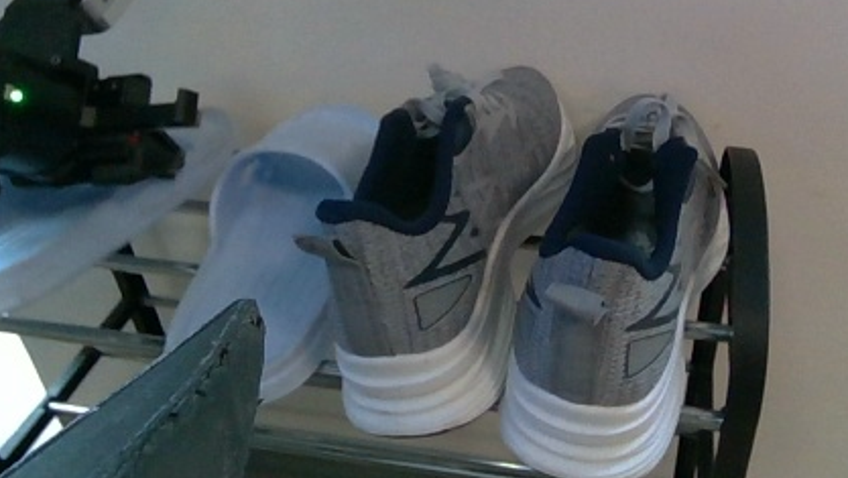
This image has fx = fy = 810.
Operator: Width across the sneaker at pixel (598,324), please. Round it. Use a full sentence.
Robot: A grasp on the sneaker at pixel (598,324) requires a jaw opening of about 7 cm.
